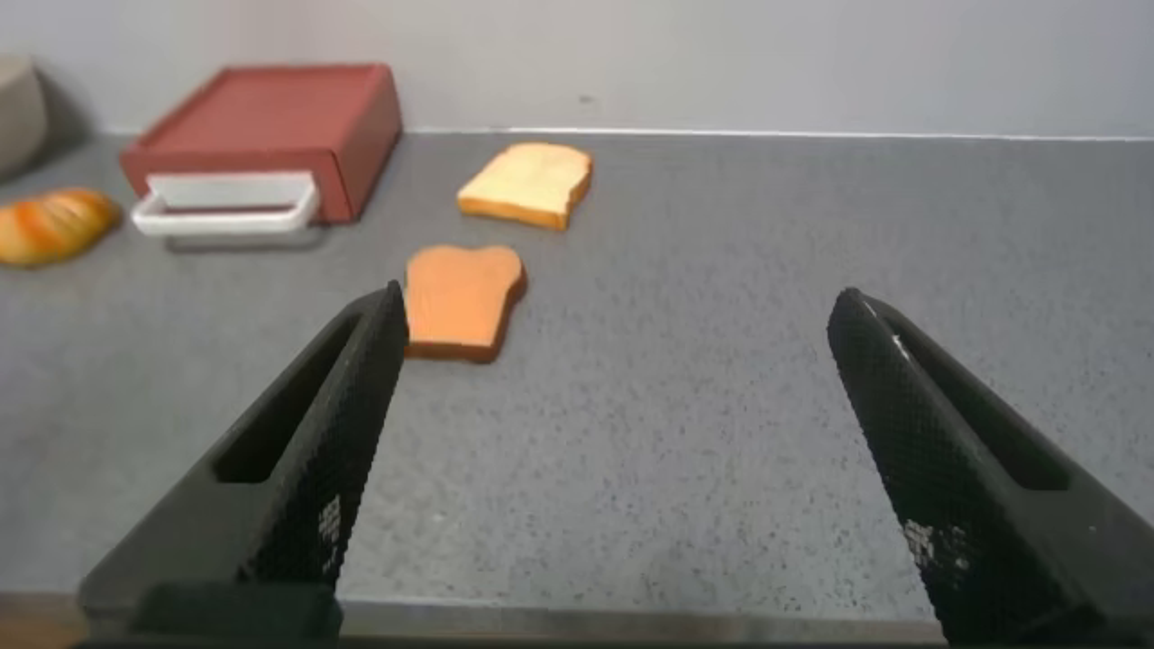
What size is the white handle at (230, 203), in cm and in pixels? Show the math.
True size: about 15.9 cm
Edges: (135, 205), (317, 202)
Size in the image = sqrt((317 - 135)^2 + (205 - 202)^2) = 182 px
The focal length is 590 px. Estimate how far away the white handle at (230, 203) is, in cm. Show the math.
Distance = focal length * true size / size in the image = 590 * 15.9 / 182 = 51.5 cm
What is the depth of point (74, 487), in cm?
35.5
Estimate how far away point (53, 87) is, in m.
0.69
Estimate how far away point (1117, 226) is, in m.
0.54
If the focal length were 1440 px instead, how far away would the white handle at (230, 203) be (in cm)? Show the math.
Distance = focal length * true size / size in the image = 1440 * 15.9 / 182 = 125.8 cm
